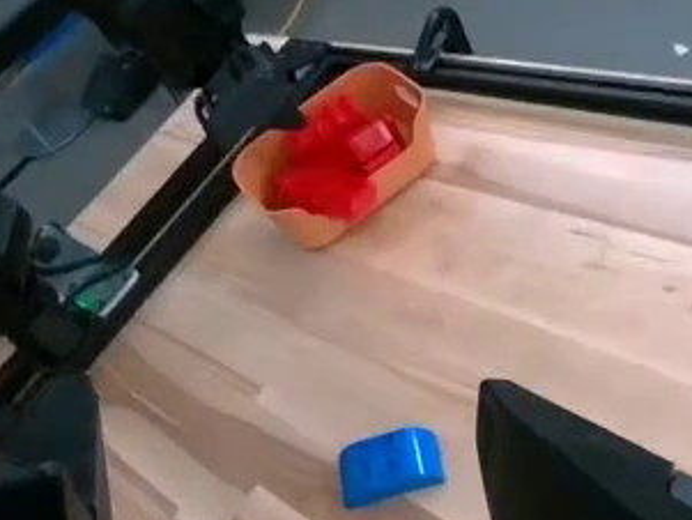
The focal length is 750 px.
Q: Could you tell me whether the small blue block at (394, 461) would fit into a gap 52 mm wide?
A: yes
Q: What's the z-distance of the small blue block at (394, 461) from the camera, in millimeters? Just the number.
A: 434
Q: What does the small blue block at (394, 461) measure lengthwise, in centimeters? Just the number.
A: 6.1
